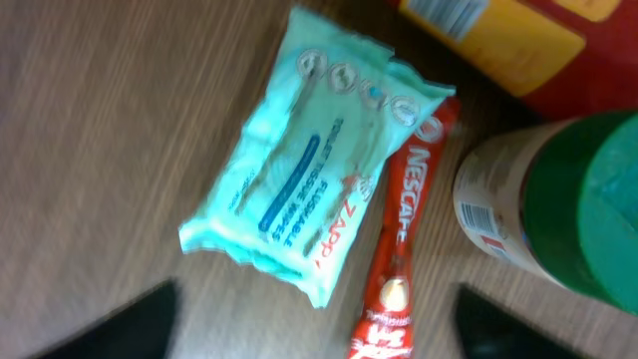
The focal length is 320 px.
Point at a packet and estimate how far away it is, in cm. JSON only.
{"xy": [349, 101], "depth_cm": 14.7}
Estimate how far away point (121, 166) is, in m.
0.175
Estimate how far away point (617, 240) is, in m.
0.093
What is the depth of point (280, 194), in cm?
15.0
